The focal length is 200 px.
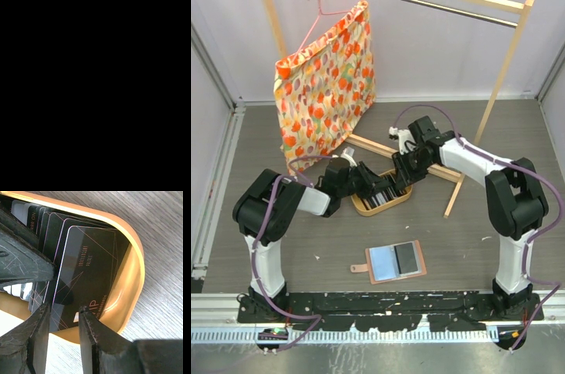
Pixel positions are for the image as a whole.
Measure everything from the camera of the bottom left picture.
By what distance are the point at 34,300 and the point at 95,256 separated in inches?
2.42

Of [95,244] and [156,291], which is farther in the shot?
[156,291]

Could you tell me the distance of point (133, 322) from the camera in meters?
0.19

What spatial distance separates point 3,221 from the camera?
125 millimetres

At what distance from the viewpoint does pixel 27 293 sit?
172 mm

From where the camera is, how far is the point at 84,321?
10.7 cm

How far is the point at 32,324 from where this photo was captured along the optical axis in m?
0.10

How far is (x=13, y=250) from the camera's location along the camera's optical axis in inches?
4.52

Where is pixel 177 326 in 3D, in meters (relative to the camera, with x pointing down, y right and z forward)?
(0.037, 0.072, 0.176)

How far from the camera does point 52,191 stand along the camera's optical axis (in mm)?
161

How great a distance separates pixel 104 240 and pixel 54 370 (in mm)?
181

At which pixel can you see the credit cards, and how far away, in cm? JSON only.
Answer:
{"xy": [91, 260], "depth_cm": 13.7}

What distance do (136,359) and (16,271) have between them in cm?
10.6

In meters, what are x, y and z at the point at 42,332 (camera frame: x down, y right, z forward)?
(0.026, -0.026, 0.100)

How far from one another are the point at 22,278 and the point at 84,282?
1.76 inches

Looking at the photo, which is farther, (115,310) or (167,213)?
(115,310)

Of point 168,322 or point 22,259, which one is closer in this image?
point 22,259

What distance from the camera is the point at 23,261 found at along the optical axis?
121 millimetres

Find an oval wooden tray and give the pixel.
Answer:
[132,287]
